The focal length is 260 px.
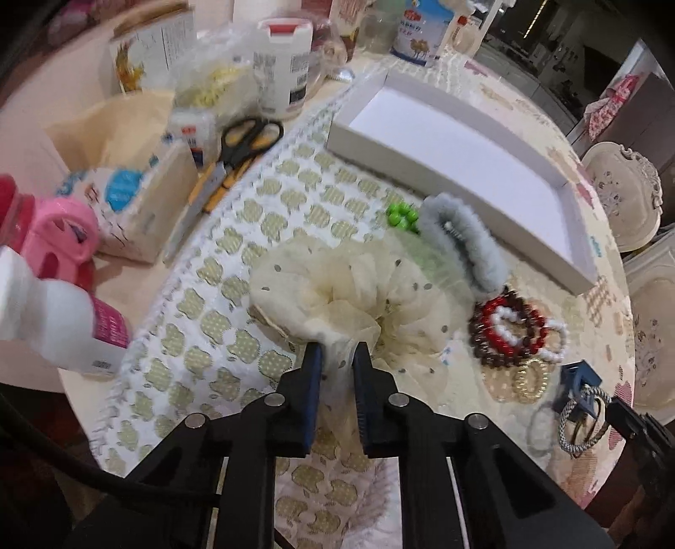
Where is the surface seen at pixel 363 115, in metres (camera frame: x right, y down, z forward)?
(0.029, -0.190, 0.247)

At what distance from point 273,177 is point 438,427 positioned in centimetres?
19.4

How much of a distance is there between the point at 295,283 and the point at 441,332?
0.080 metres

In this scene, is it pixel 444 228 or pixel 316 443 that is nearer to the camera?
pixel 316 443

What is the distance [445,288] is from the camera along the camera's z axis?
13.5 centimetres

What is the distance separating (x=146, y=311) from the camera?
14.0 cm

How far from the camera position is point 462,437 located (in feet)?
0.204

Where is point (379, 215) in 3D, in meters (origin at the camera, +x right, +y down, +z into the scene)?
(0.032, -0.054, 0.197)

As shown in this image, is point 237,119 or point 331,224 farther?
point 237,119

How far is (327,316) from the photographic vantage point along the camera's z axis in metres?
0.124

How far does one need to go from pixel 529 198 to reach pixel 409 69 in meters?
0.334

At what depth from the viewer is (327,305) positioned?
0.128 m

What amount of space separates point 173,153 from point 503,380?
0.988ft

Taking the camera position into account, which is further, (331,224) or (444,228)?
(331,224)

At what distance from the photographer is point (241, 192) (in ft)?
0.587

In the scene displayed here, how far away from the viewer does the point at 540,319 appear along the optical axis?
0.174 metres

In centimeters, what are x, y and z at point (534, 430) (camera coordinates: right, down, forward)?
(17.2, 12.8, 15.1)

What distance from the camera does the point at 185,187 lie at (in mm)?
167

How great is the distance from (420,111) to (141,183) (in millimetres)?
328

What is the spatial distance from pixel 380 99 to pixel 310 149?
161 millimetres

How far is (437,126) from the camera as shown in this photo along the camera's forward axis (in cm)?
27.0

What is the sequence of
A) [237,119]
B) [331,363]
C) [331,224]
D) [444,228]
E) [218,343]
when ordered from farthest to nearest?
[237,119] → [331,224] → [444,228] → [218,343] → [331,363]

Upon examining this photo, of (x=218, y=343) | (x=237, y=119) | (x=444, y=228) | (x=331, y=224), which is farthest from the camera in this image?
(x=237, y=119)
